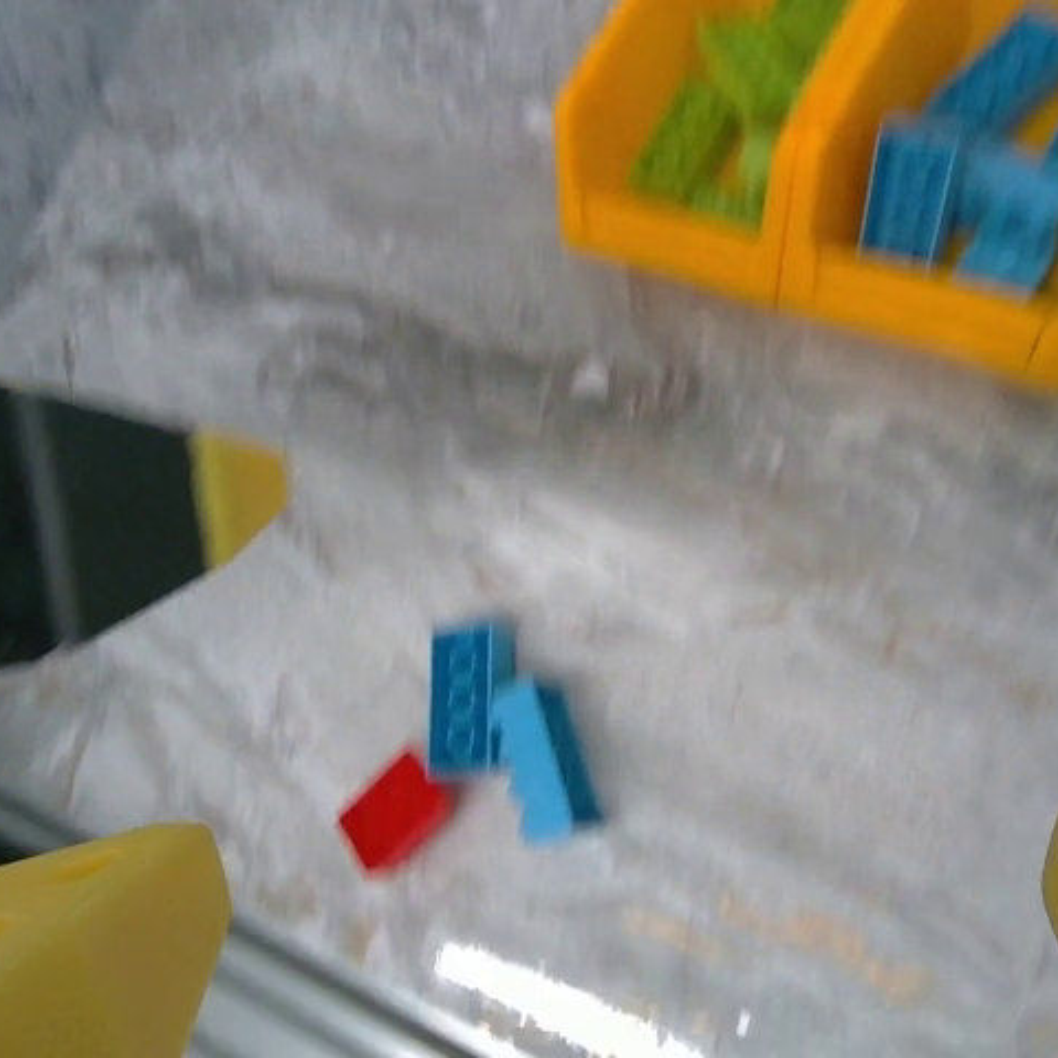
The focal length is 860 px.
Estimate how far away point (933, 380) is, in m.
0.36
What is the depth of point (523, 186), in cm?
48.3
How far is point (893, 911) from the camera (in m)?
0.31
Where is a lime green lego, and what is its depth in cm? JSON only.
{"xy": [688, 148], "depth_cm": 41.9}
